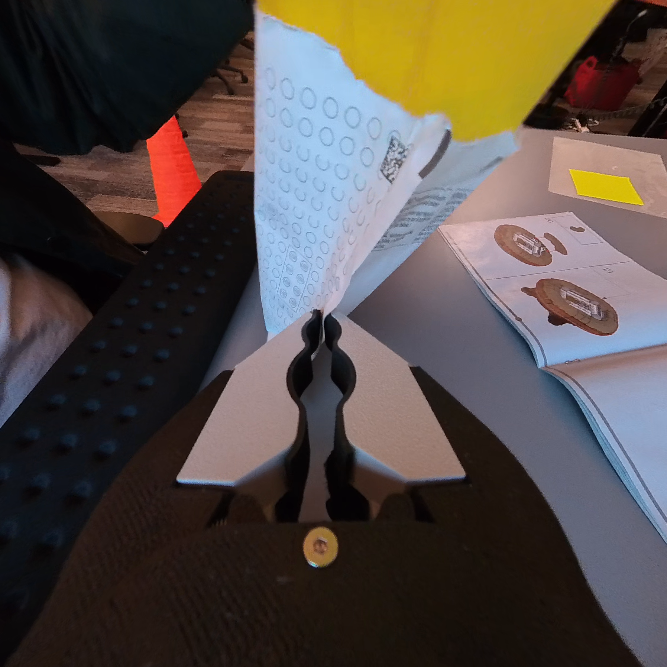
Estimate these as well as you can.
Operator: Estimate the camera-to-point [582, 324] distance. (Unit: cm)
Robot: About 25.5 centimetres
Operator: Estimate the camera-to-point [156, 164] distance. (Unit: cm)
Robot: About 125.2 centimetres
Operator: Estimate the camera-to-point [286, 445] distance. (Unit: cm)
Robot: About 7.1 centimetres
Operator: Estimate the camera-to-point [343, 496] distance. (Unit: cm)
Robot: About 17.3 centimetres
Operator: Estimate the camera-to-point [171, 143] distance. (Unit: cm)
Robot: About 123.2 centimetres
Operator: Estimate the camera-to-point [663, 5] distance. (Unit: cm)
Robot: About 190.4 centimetres
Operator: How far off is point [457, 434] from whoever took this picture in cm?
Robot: About 7.5 centimetres
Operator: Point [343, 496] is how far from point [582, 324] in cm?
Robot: About 24.0 centimetres
